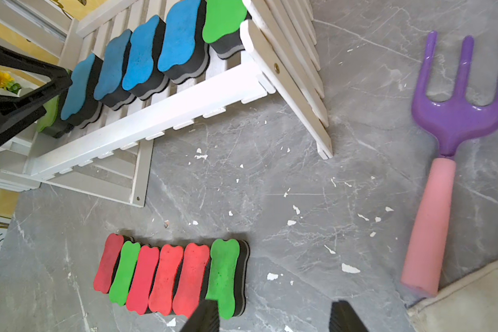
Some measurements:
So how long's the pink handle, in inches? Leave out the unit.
4.1
